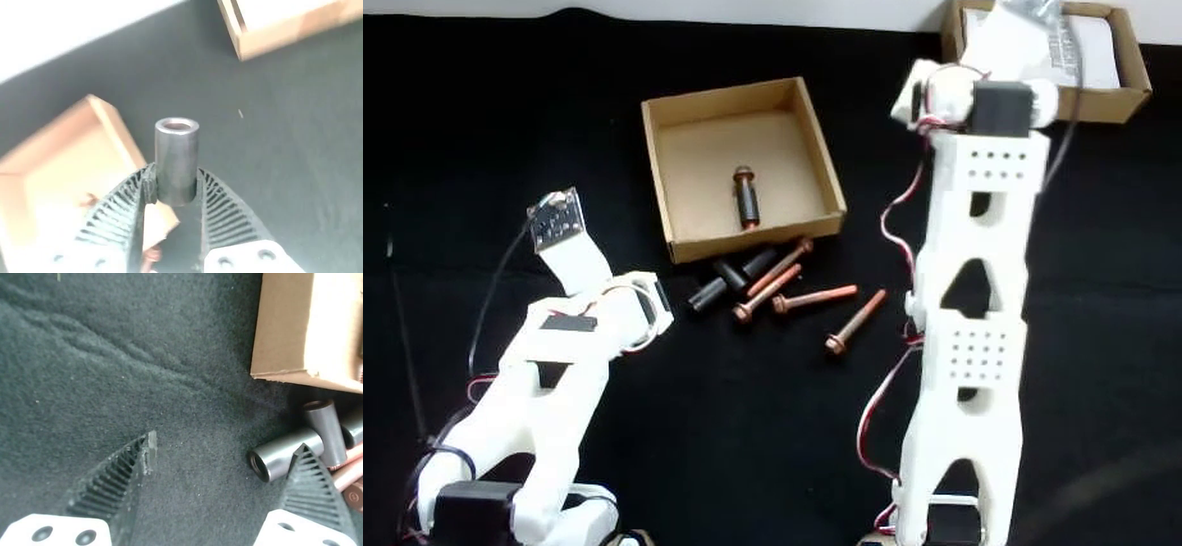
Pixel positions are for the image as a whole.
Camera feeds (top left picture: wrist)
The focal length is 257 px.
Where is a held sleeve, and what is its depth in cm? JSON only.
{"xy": [177, 151], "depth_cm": 11.3}
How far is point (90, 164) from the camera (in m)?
0.299
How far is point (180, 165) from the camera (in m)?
0.116
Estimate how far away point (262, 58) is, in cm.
25.8
